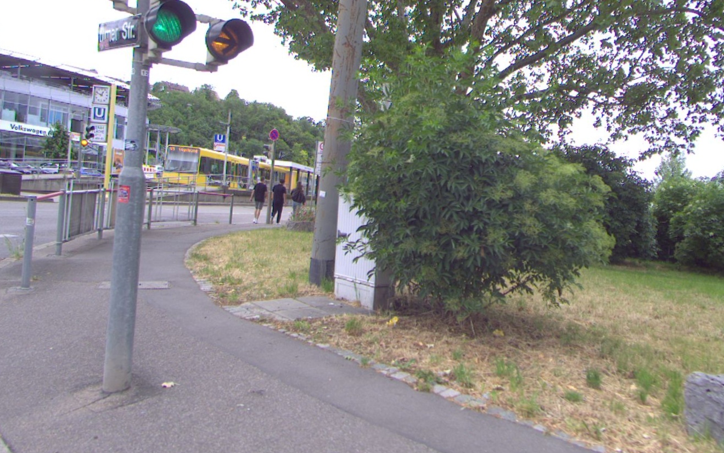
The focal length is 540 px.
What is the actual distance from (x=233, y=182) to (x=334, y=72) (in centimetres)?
3693

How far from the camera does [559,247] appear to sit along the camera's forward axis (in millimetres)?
4920

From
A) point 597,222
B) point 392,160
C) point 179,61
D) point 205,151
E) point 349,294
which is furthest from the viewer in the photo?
point 205,151

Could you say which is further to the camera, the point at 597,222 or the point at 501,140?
the point at 597,222

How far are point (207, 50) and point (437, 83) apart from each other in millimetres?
2163

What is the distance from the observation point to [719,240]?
16.7 meters

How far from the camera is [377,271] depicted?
5879 mm

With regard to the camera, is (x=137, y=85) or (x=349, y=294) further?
(x=349, y=294)

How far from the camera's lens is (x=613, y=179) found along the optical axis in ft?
55.5

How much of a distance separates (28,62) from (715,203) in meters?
72.2

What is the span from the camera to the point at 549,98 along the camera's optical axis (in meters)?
5.81

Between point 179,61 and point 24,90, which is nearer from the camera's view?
point 179,61

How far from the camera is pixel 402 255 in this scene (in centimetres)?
501

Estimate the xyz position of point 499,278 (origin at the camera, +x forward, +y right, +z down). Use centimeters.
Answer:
(531, 138, 50)

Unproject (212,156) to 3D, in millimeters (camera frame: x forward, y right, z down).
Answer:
(39318, -10299, -4706)

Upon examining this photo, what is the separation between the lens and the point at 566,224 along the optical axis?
16.4 feet

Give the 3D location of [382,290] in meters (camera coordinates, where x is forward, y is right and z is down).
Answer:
(6.16, 0.25, 0.70)

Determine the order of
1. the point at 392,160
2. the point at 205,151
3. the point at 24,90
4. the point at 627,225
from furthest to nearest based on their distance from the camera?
the point at 24,90 → the point at 205,151 → the point at 627,225 → the point at 392,160

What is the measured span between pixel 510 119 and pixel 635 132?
54.9 ft

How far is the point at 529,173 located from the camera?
5.04 metres

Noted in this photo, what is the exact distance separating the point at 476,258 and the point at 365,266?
5.71 ft

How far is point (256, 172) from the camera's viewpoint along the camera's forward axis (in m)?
40.9

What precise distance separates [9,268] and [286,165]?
41398mm
